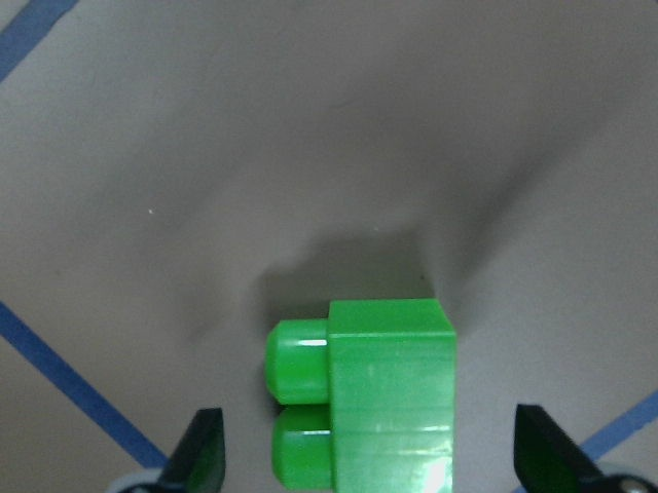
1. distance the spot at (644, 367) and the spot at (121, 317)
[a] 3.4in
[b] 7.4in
b
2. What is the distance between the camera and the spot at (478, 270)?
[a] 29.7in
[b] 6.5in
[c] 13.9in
b
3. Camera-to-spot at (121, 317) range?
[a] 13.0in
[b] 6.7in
b
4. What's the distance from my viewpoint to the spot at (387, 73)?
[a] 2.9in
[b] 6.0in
b
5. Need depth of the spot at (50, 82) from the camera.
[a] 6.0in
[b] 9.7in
a
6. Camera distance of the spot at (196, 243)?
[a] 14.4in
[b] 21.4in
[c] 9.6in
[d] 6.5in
d
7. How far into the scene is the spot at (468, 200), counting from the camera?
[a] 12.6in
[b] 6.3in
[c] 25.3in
b
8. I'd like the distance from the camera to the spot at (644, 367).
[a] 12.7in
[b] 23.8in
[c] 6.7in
c
